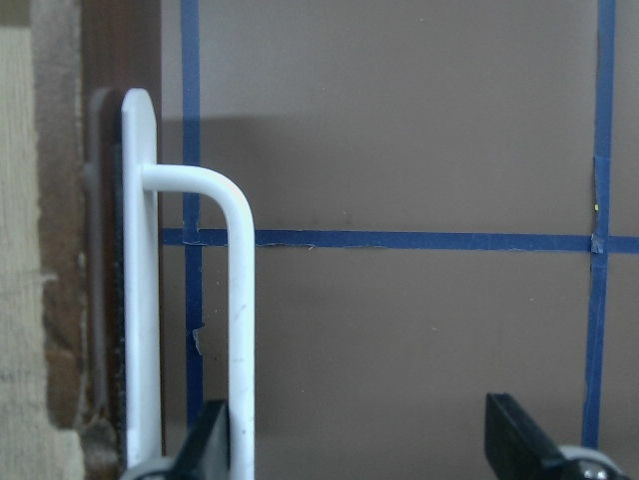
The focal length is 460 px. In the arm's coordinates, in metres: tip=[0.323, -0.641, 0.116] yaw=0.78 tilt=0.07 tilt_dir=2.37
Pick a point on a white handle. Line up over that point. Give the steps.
White handle: pixel (147, 179)
Where the gripper would land: (343, 335)
Offset right in the image ≈ -0.065 m
Offset up in the image ≈ 0.080 m
Image right, in the arm's axes = (cos(yaw), sin(yaw)) = (cos(0.78), sin(0.78)) = (0.711, 0.703)
Image up, in the arm's axes = (-sin(yaw), cos(yaw)) = (-0.703, 0.711)
Move = offset right × image right + offset up × image up = -0.065 × (0.711, 0.703) + 0.080 × (-0.703, 0.711) = (-0.102, 0.011) m
Target = tip + move = (0.323, -0.641) + (-0.102, 0.011) = (0.221, -0.630) m
Length of the move = √((-0.102)² + 0.011²) = 0.103 m
Lined up already (within 0.02 m)? 0.103 ≥ 0.02, so no
